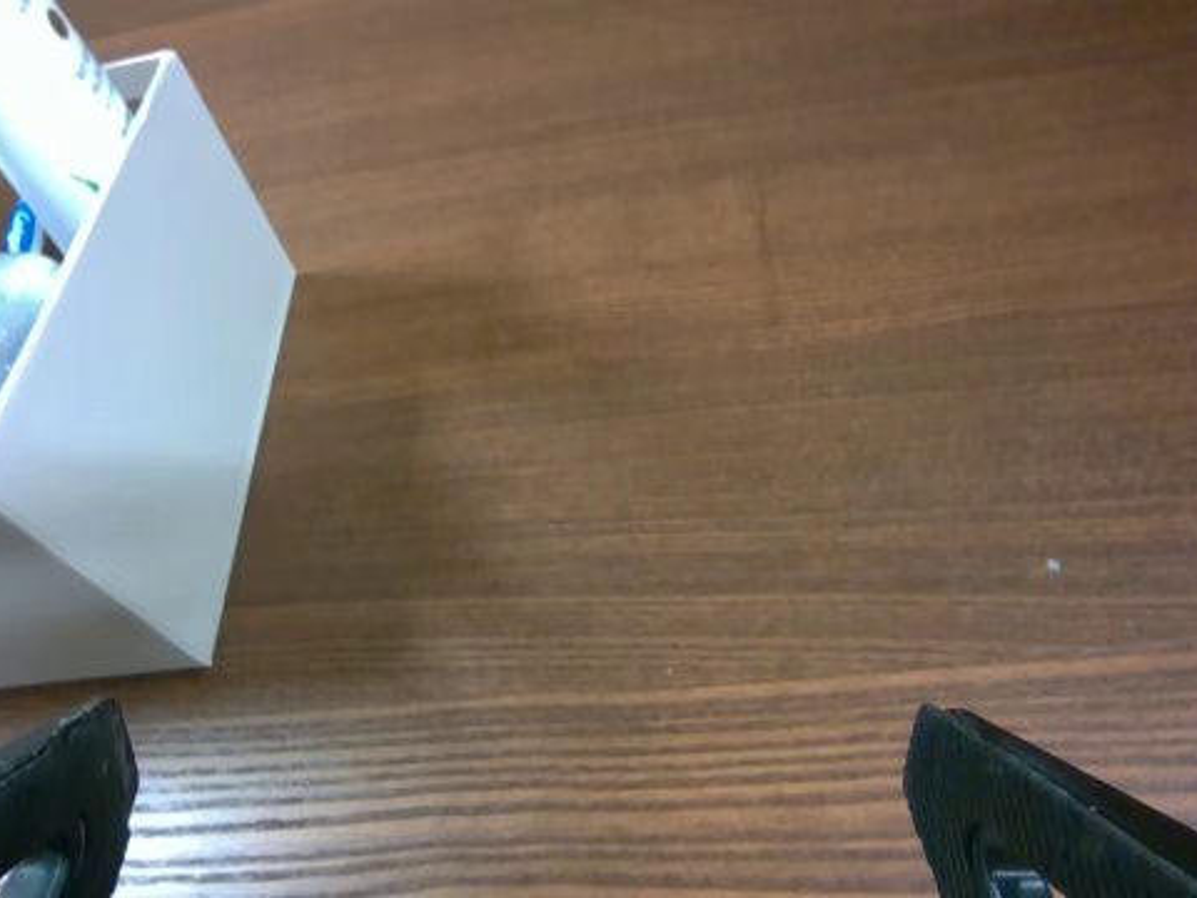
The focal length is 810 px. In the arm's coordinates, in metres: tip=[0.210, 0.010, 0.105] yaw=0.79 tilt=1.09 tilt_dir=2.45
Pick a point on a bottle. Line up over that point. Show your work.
Bottle: pixel (3, 53)
Where the gripper would land: below the image
Offset right in the image ≈ -0.148 m
Offset up in the image ≈ 0.187 m
Image right, in the arm's axes = (cos(yaw), sin(yaw)) = (cos(0.79), sin(0.79)) = (0.704, 0.710)
Image up, in the arm's axes = (-sin(yaw), cos(yaw)) = (-0.710, 0.704)
Move = offset right × image right + offset up × image up = -0.148 × (0.704, 0.710) + 0.187 × (-0.710, 0.704) = (-0.237, 0.027) m
Target = tip + move = (0.210, 0.010) + (-0.237, 0.027) = (-0.027, 0.037) m
Distance to move = √((-0.237)² + 0.027²) = 0.239 m
Lined up already (within 0.02 m)? 0.239 ≥ 0.02, so no
